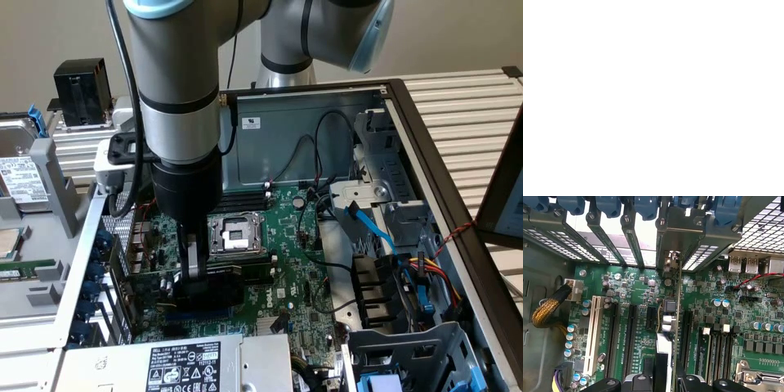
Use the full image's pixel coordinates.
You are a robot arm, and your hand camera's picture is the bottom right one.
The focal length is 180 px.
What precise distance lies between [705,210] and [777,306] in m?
0.17

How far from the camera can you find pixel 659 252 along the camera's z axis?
0.15 meters

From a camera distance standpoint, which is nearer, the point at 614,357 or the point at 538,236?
the point at 538,236

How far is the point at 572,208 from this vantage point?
96 millimetres

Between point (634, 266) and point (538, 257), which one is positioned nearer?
point (538, 257)

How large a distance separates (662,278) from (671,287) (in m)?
0.01

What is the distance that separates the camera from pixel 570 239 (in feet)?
0.44

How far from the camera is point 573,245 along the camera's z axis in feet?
0.48

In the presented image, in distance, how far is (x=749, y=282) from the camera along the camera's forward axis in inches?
8.23

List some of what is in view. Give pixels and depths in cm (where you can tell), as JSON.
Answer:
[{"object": "braided cable", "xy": [548, 312]}, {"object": "gpu", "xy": [664, 365]}, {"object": "motherboard", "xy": [634, 288], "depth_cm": 21.1}]

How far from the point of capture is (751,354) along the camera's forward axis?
20.5cm

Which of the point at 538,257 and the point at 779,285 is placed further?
the point at 779,285

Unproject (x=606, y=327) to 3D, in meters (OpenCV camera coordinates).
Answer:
(-0.053, 0.039, 0.208)

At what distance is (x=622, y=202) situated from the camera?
0.10 m

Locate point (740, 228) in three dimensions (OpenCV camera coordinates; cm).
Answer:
(4.9, -3.7, 10.4)

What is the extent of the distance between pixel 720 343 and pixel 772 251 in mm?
105

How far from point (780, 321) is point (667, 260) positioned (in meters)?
0.15

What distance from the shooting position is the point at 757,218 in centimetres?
11.8
